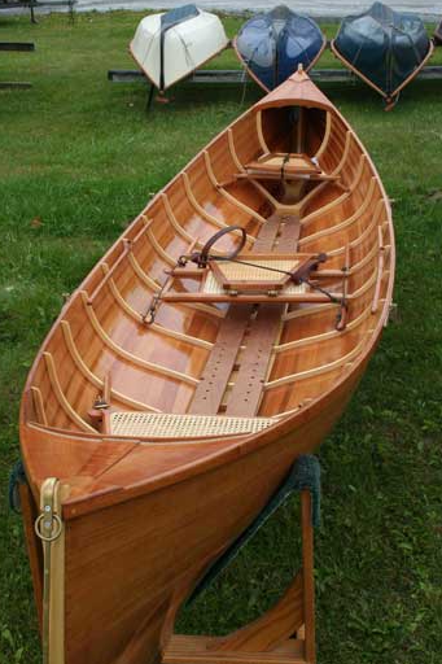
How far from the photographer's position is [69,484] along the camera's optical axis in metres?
2.20

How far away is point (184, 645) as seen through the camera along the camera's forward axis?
119 inches

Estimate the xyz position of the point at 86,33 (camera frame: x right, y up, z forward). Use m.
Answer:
(-2.87, 6.35, 16.97)

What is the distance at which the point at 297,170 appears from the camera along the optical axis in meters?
6.13

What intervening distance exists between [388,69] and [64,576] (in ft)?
32.2

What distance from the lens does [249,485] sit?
8.69 feet

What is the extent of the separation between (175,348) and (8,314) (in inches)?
74.3

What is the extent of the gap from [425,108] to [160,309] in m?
7.80

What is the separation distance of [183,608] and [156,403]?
0.91m

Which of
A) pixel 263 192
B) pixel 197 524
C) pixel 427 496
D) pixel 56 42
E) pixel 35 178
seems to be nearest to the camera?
pixel 197 524

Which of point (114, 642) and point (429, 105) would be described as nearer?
point (114, 642)

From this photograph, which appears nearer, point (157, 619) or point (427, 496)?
point (157, 619)

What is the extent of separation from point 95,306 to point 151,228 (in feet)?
3.71

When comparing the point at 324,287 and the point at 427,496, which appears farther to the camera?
the point at 324,287

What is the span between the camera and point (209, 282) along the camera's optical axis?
178 inches

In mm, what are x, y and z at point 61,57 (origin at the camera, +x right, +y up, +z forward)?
(-2889, 4968, 14449)

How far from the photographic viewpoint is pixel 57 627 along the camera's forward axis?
2.15 metres

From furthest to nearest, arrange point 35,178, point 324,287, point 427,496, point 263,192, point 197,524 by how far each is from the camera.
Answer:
point 35,178 → point 263,192 → point 324,287 → point 427,496 → point 197,524

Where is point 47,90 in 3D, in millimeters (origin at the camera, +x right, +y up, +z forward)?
(-2655, 3695, 12183)

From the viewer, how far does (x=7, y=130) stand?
33.8 ft

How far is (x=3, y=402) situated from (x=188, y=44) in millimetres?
7544

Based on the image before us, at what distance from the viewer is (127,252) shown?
442cm

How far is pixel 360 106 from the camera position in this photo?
11.1 metres
